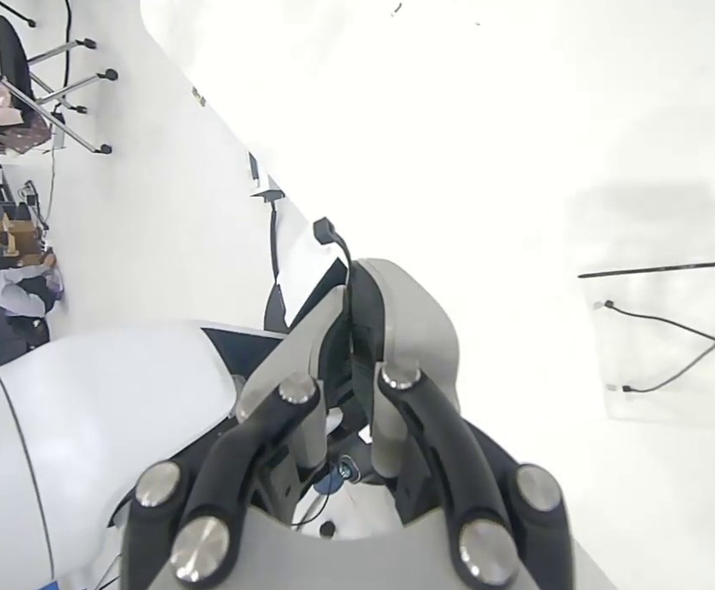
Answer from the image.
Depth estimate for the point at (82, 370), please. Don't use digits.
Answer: three hundred ninety-two millimetres
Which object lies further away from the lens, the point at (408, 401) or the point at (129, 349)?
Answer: the point at (129, 349)
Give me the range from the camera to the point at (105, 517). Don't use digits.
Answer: three hundred sixty-five millimetres
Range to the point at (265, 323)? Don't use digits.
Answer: one thousand twenty-four millimetres
